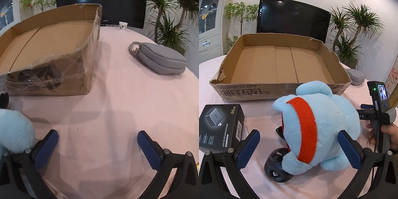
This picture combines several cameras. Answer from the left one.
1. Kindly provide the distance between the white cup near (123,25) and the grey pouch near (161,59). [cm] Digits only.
59.3
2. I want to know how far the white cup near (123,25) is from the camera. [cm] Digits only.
53.9
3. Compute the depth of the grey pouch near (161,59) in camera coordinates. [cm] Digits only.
17.8
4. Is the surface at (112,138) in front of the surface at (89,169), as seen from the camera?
No
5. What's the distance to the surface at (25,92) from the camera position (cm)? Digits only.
13.6
